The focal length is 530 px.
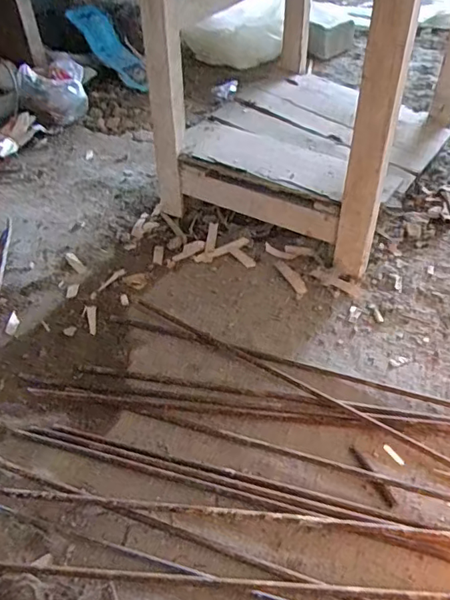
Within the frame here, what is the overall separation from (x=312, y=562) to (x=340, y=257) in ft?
1.724

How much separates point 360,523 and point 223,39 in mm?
1610

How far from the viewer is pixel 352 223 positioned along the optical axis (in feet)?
2.949

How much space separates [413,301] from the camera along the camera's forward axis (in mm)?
909

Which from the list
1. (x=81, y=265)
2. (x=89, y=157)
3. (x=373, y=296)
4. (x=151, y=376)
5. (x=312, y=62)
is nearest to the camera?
(x=151, y=376)

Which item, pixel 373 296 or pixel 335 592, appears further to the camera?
pixel 373 296

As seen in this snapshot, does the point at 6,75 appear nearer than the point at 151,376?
No

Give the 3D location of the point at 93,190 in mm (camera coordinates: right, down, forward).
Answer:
(-304, -253, 1224)

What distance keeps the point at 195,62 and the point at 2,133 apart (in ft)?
2.560

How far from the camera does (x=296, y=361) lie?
32.21 inches

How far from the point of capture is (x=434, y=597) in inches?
21.75

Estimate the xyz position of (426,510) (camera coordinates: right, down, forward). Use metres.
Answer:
(0.245, 0.257, 0.636)

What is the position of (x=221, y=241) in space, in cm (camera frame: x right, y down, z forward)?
(-0.6, -11.5, 105.2)

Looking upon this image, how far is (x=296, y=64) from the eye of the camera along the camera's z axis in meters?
1.363

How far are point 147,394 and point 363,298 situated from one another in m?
0.405

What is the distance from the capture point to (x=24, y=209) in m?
1.171

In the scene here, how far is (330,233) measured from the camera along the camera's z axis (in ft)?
3.071

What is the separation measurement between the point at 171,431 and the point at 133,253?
1.425 ft

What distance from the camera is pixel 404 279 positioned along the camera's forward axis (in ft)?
3.115

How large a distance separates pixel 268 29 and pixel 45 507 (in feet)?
5.386

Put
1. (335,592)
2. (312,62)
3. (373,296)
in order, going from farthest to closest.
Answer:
1. (312,62)
2. (373,296)
3. (335,592)

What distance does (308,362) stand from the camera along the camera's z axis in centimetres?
81.7

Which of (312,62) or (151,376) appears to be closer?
(151,376)
